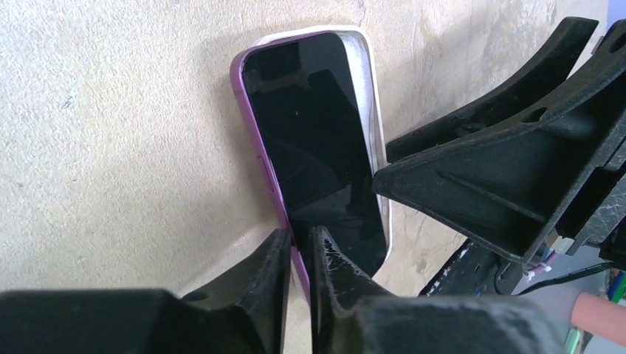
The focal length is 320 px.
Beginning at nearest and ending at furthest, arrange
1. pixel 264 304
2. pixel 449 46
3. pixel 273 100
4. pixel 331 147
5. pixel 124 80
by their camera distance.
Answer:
pixel 264 304
pixel 124 80
pixel 273 100
pixel 331 147
pixel 449 46

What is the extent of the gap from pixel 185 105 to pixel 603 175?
17.6cm

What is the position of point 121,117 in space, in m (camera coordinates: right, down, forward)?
(-0.076, -0.024, 0.122)

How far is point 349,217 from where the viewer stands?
187 mm

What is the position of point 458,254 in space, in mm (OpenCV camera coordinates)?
(134, 70, 300)

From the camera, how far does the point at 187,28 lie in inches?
5.09

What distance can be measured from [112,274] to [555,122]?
18.8 centimetres

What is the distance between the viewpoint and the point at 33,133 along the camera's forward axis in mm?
107

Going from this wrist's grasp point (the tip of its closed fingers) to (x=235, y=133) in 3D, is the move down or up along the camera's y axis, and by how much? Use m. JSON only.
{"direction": "up", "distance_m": 0.047}

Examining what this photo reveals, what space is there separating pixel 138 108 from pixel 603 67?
0.172m

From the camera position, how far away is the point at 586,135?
0.396 ft

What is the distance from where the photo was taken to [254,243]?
0.546 feet

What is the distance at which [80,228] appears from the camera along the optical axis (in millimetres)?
120

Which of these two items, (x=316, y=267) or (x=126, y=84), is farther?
(x=126, y=84)

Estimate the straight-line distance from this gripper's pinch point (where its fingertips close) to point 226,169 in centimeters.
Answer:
4.6

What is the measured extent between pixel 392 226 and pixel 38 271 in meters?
0.196

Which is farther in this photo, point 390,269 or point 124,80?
point 390,269

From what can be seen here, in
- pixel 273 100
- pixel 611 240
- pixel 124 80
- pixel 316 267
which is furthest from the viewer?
pixel 611 240

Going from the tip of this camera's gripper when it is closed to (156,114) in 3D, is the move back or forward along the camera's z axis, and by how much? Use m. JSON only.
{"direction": "back", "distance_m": 0.020}

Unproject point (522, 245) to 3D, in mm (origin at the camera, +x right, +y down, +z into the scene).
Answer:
(94, 30, 144)

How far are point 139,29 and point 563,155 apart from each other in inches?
6.98

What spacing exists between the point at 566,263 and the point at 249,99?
54.5cm

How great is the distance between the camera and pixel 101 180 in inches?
4.78

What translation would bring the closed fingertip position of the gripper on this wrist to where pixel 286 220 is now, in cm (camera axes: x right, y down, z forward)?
(-0.8, -0.5, 1.1)

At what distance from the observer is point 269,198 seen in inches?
6.58

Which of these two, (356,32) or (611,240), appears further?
(611,240)

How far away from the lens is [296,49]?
14.7 centimetres
